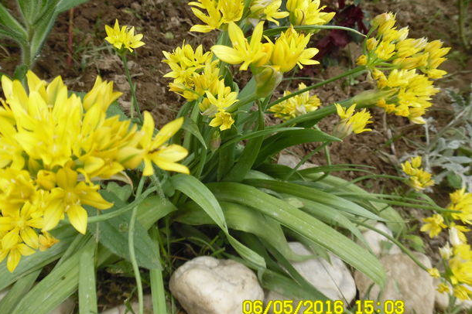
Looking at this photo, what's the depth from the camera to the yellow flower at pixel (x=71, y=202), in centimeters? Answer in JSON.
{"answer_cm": 14.5}
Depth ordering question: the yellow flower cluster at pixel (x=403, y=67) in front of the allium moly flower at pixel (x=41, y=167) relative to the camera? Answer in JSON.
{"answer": false}
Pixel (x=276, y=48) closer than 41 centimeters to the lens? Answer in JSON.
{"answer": true}
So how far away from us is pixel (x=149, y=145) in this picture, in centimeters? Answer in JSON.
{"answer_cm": 15.1}
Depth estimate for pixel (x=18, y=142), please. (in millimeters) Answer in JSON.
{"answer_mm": 146}
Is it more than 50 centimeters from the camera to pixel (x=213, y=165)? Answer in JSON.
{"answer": false}
